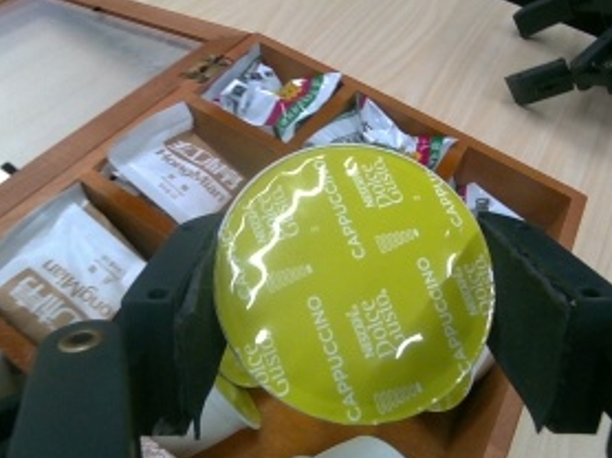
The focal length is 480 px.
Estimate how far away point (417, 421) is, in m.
0.198
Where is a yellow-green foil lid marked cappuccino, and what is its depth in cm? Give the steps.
Pixel: (355, 285)
Edge pixels: (216, 285), (492, 285)
Size in the image = 492 - 216 = 276 px
True size ≈ 5.0 cm
Depth = focal length * true size / size in the image = 480 * 5.0 / 276 = 8.7 cm
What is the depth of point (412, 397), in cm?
8.2
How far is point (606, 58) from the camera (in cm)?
30.1
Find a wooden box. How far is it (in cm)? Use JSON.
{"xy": [452, 443], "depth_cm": 18.7}
